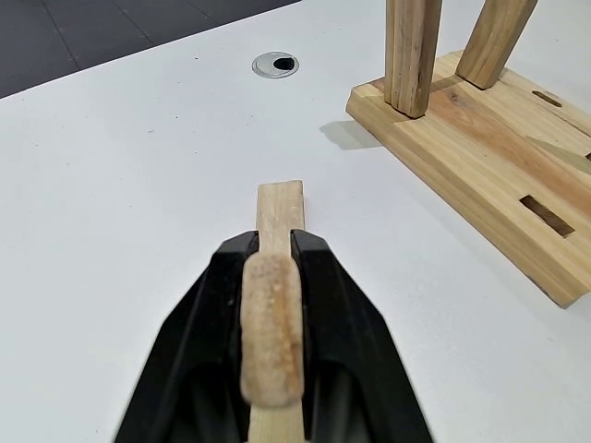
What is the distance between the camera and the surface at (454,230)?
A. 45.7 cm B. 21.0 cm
B. 21.0 cm
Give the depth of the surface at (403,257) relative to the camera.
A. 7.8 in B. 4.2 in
A. 7.8 in
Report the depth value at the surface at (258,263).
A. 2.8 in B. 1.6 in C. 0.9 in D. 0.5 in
A. 2.8 in
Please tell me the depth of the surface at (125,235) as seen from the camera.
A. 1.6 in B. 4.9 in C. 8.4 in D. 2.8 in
C. 8.4 in
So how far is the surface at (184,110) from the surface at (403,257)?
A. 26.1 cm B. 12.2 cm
A. 26.1 cm
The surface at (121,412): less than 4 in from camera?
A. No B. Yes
A. No
